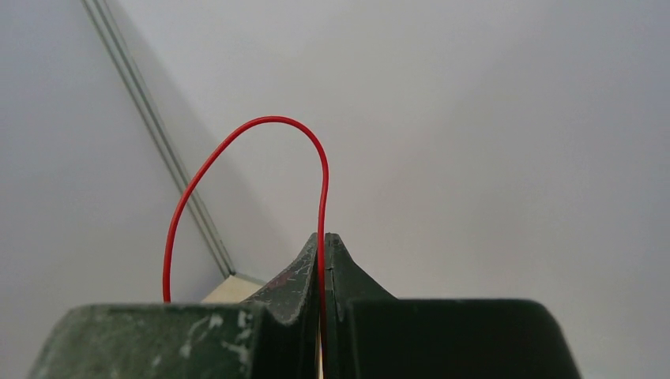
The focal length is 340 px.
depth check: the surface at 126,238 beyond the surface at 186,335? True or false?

true

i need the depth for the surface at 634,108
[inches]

13.1

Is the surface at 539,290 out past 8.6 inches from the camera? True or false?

true

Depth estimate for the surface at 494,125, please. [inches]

16.3

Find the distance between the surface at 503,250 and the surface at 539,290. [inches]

3.1

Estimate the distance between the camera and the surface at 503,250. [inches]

19.5

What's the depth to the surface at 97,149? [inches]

29.0

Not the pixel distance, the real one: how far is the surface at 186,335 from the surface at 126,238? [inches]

35.6

